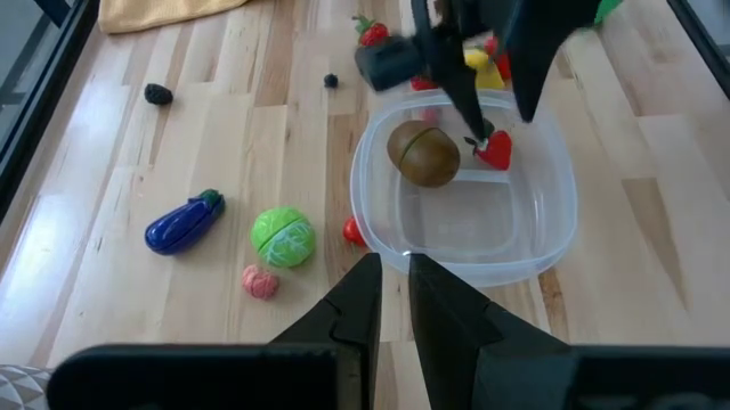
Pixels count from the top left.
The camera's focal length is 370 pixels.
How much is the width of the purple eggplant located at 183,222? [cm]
Around 3.3 cm, I'd say.
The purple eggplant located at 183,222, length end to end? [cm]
I make the purple eggplant located at 183,222 about 7.0 cm.
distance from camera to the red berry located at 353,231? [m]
I'd say 0.314 m.
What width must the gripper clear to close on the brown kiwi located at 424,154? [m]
Best guess: 0.068 m.
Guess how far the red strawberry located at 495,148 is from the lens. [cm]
Close to 32.9 cm.
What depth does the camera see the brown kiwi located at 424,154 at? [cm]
It's roughly 31.5 cm from the lens.
